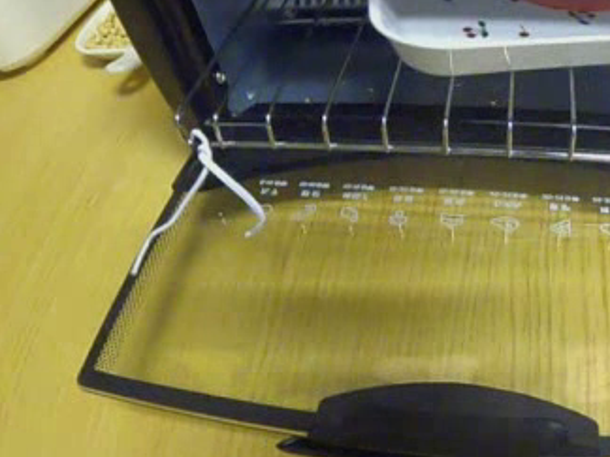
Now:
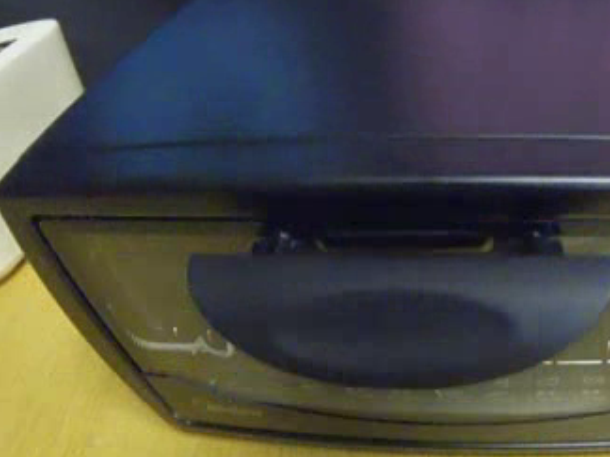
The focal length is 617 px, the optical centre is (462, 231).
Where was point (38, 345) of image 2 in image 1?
[59, 118]
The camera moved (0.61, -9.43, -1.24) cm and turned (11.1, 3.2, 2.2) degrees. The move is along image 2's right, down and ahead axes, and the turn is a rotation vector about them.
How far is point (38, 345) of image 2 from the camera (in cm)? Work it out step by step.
In image 1: (59, 118)
Lens distortion: too large to triangulate
Depth ≈ 33.0 cm
